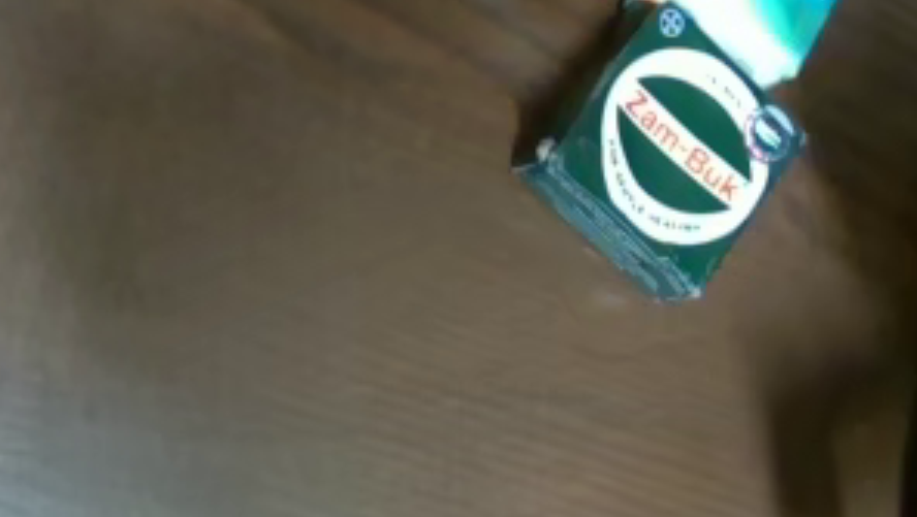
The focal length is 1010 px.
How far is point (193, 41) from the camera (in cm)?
27.2
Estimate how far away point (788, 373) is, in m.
0.325
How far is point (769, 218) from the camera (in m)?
0.323
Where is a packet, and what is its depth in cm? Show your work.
Location: (658, 162)
Edge pixels: (595, 247), (735, 69)
Span in pixels = sqrt((735 - 595)**2 + (247 - 69)**2) = 226 px
True span ~ 6.4 cm
Depth = focal length * true span / span in pixels = 1010 * 6.4 / 226 = 28.6 cm
